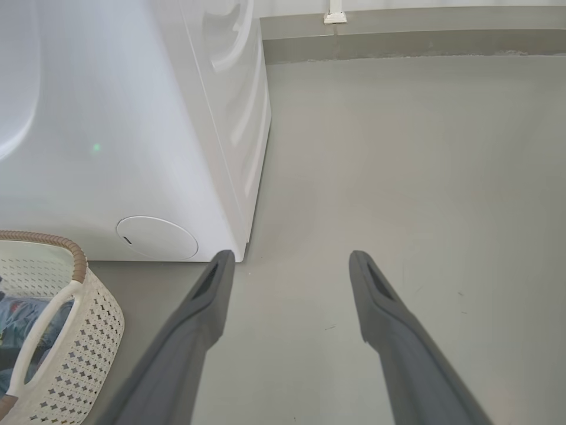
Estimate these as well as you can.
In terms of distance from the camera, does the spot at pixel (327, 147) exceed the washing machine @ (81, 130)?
Yes.

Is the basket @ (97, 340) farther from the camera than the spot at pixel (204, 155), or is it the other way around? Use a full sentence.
Of the pair the basket @ (97, 340) and the spot at pixel (204, 155), the one farther out is the basket @ (97, 340).

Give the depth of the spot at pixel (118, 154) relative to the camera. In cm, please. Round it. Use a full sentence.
The range from the camera to the spot at pixel (118, 154) is 27 cm.

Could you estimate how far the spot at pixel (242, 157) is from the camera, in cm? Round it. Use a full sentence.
The spot at pixel (242, 157) is at a depth of 40 cm.

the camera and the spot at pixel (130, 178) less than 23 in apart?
Yes.

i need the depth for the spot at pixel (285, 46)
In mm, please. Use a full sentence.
The distance from the camera to the spot at pixel (285, 46) is 866 mm.

